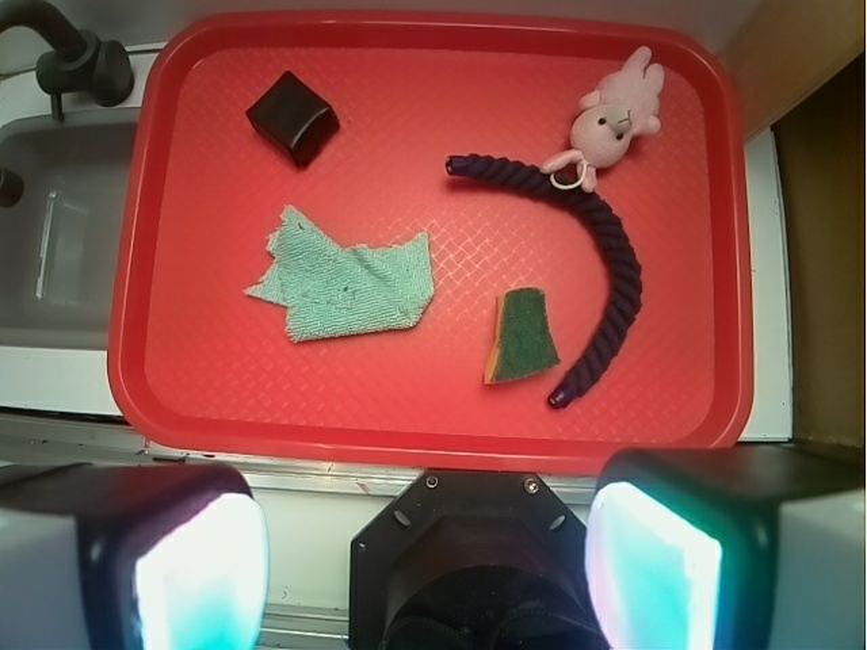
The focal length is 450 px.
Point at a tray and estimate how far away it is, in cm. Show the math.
Pixel: (176, 405)
Endpoints: (124, 225), (747, 256)
Apparent span = sqrt((747 - 124)^2 + (256 - 225)^2) = 624 px
Real span ≈ 40.8 cm
Depth = focal length * real span / apparent span = 450 * 40.8 / 624 = 29.4 cm
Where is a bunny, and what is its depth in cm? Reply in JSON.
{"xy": [618, 119], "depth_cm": 26.9}
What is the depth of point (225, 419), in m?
0.28
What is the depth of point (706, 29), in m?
0.29
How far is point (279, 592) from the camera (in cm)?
27.6
